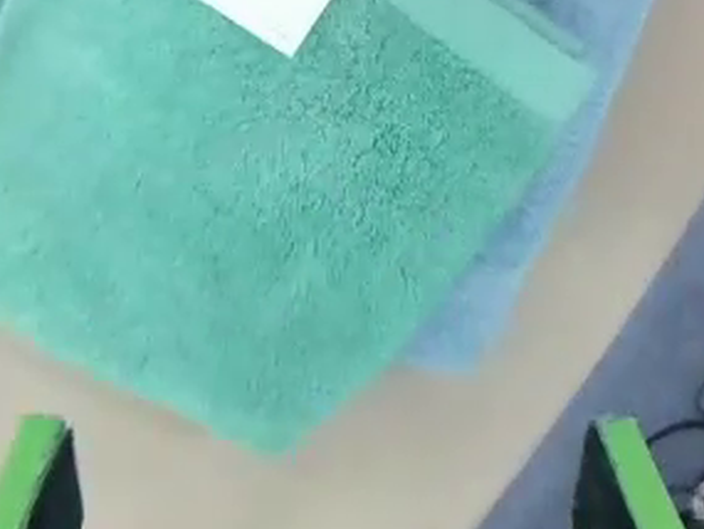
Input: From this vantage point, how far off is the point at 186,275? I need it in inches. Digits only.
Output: 10.4
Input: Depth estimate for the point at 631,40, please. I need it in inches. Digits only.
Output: 10.6
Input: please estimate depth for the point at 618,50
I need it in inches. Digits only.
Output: 10.6
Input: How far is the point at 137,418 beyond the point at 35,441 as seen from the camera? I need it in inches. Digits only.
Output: 8.7
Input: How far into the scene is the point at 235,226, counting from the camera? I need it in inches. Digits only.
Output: 10.3
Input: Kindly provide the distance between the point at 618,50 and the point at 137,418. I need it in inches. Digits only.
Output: 8.9
